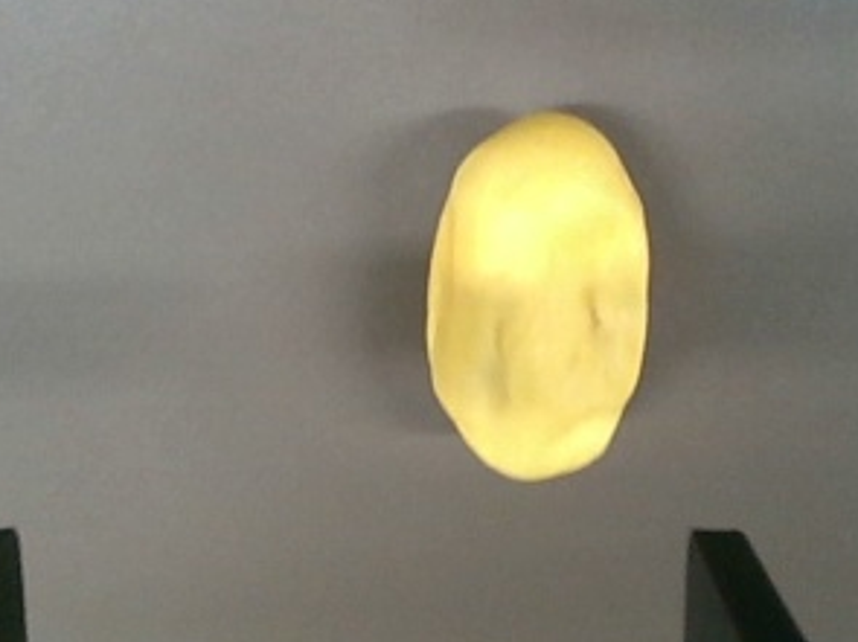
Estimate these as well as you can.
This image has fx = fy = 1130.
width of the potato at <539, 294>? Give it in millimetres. Roughly 53mm.
